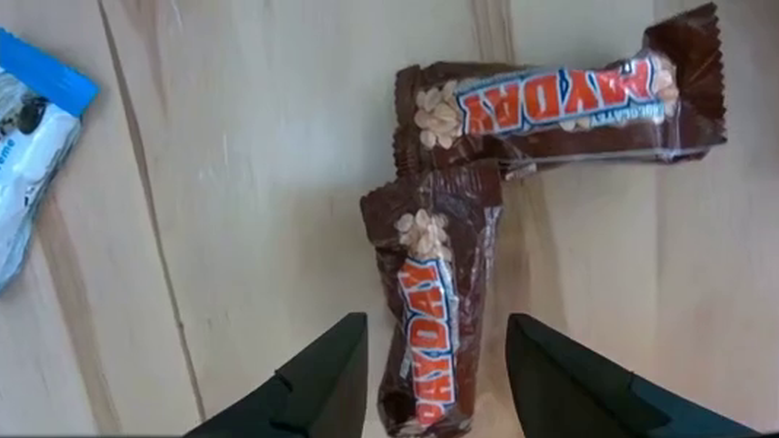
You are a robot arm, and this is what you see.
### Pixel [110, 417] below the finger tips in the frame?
Yes.

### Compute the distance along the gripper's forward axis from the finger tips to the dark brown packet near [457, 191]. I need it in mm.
Approximately 41 millimetres.

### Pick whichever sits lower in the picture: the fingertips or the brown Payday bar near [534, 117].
The fingertips.

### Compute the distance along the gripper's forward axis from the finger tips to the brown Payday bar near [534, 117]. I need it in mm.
Approximately 41 millimetres.

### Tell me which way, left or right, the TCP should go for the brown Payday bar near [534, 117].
Right.

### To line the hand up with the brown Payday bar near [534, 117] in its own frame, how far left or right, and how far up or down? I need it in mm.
Right 25 millimetres; up 47 millimetres.

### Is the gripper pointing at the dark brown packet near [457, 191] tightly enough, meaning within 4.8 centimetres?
Yes.

